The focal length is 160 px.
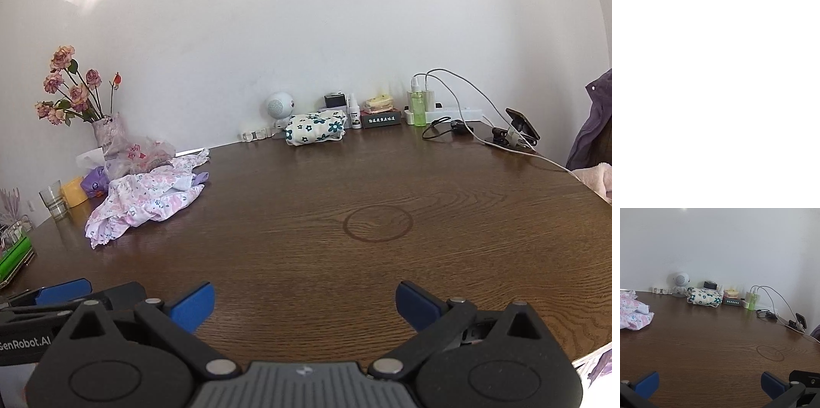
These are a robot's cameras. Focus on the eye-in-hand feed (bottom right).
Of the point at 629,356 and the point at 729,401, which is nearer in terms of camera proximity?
the point at 729,401

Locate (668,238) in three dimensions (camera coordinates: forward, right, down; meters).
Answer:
(0.771, -0.274, -0.393)

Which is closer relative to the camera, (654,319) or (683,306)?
(654,319)

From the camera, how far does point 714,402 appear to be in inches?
7.30

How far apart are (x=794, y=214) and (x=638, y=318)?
1.167 metres

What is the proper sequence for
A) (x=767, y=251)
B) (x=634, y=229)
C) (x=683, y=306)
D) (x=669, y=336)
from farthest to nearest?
(x=767, y=251), (x=634, y=229), (x=683, y=306), (x=669, y=336)

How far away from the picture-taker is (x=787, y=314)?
1082 millimetres

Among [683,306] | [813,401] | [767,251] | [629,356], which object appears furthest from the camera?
[767,251]

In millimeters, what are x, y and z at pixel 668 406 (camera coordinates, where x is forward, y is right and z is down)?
(160, -65, 122)

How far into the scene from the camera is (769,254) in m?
0.931

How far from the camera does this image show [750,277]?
3.100ft

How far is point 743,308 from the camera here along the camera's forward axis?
0.837m

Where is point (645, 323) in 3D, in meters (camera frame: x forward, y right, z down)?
(0.360, -0.187, 0.035)

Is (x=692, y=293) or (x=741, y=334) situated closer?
(x=741, y=334)

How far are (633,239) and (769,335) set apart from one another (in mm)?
831

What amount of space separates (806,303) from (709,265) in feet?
2.584

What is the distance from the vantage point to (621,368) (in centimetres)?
20.2

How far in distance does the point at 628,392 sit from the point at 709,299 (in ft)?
2.065

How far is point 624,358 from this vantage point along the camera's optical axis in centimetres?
23.2

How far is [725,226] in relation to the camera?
32.56 inches

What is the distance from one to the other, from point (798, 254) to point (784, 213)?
1.025 ft

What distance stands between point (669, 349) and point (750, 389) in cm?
17.4

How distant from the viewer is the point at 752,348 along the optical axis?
0.385 metres
